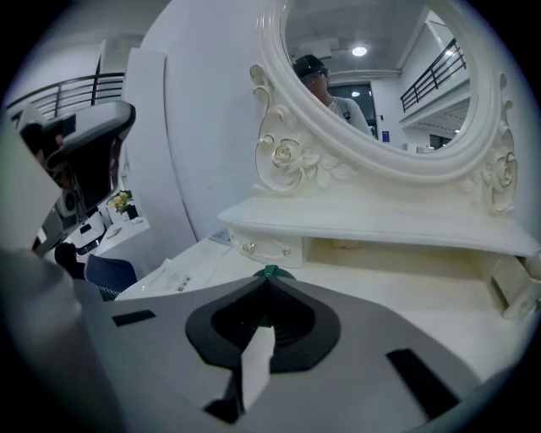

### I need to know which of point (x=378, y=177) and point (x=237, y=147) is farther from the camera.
point (x=237, y=147)

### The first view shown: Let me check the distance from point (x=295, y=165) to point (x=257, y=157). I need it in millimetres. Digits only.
100

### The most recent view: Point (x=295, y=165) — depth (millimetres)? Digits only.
254

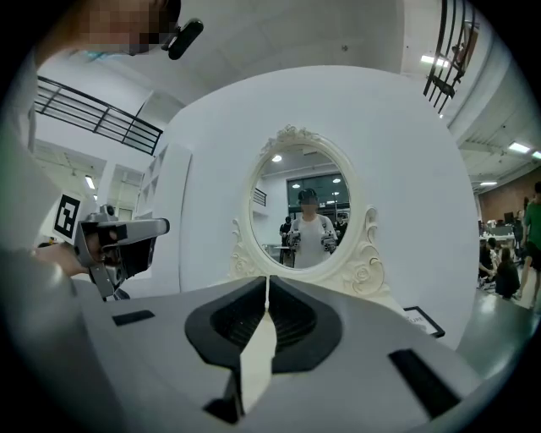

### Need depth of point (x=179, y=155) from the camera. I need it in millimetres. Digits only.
961

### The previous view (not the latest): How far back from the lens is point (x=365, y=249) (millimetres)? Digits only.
222

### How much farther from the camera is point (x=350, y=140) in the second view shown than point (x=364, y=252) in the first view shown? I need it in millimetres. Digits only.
237

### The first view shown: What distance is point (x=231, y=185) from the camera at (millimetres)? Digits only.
422

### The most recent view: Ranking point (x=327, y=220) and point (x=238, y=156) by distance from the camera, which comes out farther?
point (x=238, y=156)

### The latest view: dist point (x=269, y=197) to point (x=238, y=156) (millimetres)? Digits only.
360

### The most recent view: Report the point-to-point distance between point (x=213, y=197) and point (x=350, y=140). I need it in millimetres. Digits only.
821

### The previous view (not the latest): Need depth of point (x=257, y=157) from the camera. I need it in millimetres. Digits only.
294

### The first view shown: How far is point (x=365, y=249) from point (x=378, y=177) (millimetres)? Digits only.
141

